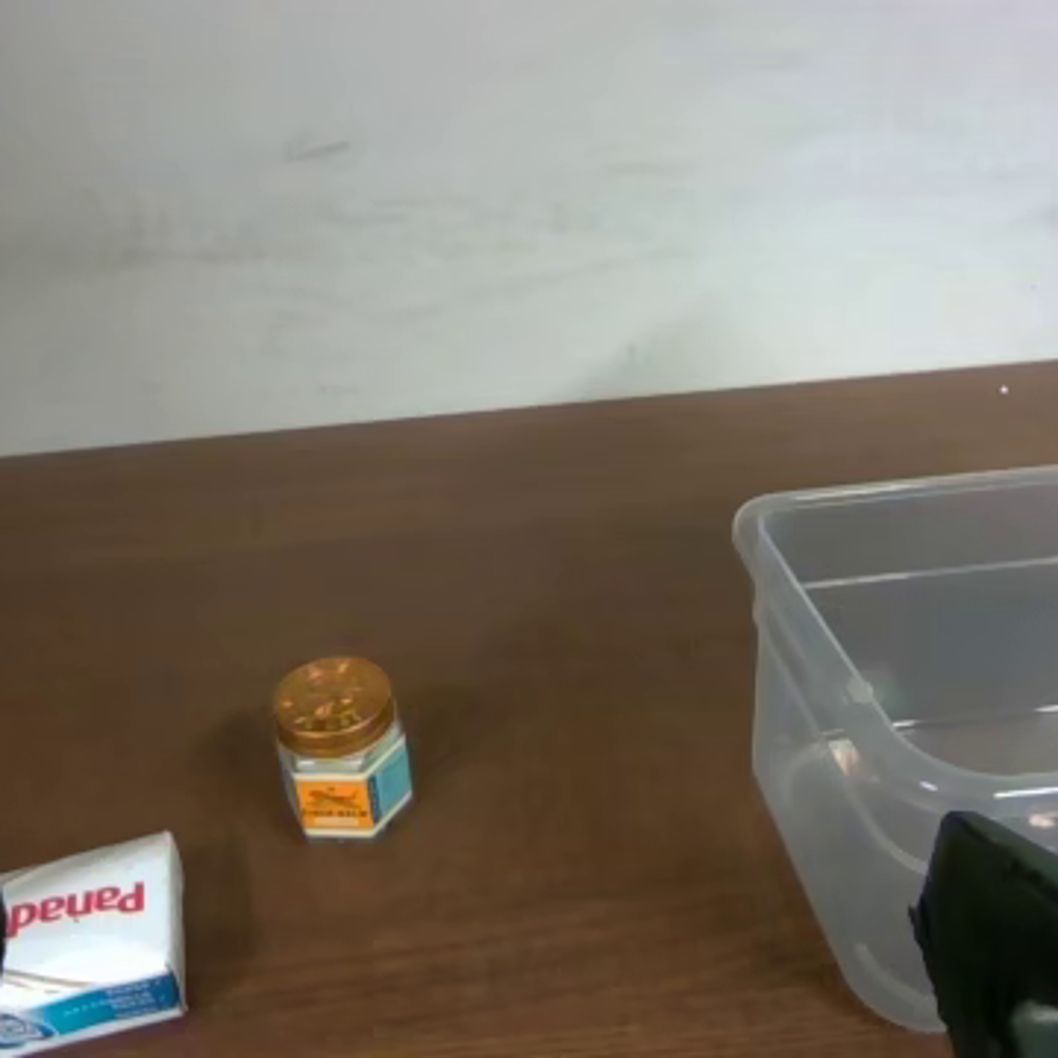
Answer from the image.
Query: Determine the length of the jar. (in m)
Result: 0.059 meters
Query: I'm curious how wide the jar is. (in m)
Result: 0.039 meters
